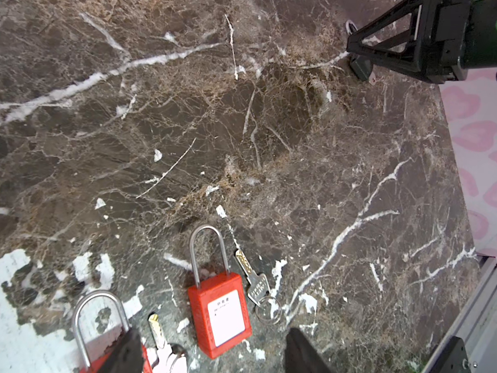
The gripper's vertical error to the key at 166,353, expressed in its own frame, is 4.1 in down.
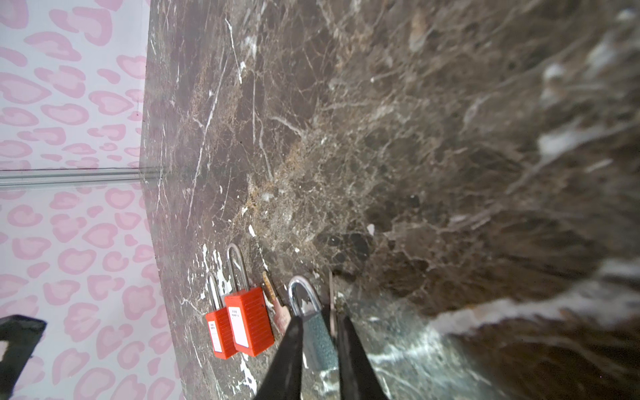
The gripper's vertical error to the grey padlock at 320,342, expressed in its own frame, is 1.4 in down.
